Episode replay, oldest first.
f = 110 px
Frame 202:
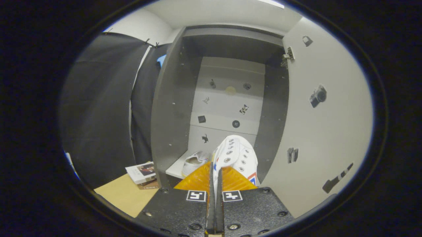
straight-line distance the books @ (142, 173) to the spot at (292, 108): 0.804 metres
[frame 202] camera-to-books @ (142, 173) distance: 0.459 metres
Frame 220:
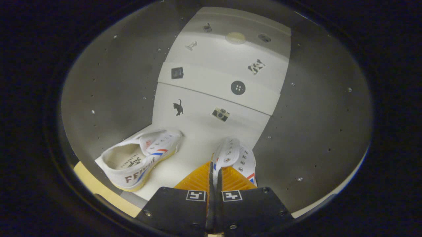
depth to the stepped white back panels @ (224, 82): 0.259 metres
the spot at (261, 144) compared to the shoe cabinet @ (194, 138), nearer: The spot at (261, 144)
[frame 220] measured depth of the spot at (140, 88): 0.208 metres
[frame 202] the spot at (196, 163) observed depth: 0.338 metres
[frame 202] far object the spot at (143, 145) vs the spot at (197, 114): The spot at (143, 145)
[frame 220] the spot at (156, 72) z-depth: 0.240 metres
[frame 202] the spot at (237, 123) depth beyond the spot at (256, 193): 0.455 metres
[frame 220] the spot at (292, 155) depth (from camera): 0.129 metres
